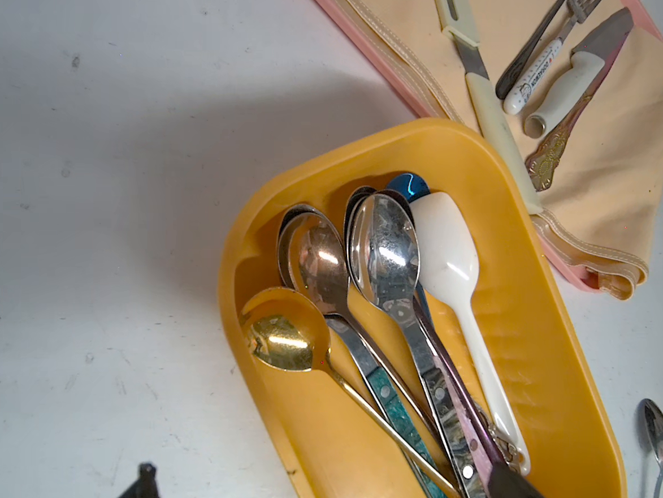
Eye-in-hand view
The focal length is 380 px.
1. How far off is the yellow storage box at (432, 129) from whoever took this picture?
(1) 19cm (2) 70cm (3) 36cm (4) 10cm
1
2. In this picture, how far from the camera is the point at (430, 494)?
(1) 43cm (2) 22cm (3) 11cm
2
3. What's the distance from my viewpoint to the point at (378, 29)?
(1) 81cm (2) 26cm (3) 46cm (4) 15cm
2
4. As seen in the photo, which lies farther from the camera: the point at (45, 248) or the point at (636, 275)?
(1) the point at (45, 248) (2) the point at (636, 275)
2
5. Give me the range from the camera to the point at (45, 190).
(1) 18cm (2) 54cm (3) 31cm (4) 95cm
1
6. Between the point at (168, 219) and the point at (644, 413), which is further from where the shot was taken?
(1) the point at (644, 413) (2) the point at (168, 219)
1
